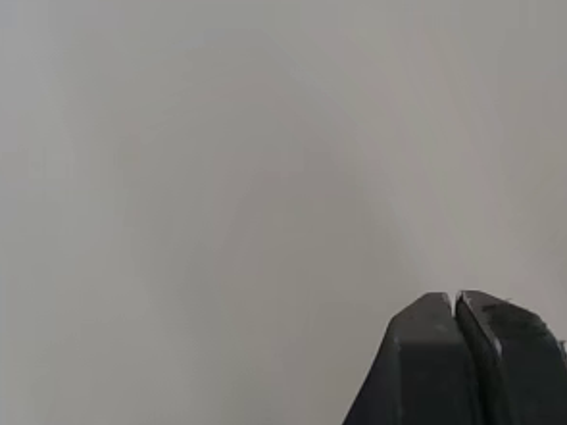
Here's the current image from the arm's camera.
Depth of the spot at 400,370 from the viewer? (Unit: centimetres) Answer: Around 7.1cm.
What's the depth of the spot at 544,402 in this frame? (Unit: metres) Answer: Around 0.064m.
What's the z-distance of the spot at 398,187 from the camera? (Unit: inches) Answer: Around 6.9in.
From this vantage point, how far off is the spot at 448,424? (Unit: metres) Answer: Around 0.064m.
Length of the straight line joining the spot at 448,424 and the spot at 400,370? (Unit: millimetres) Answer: Around 8mm.
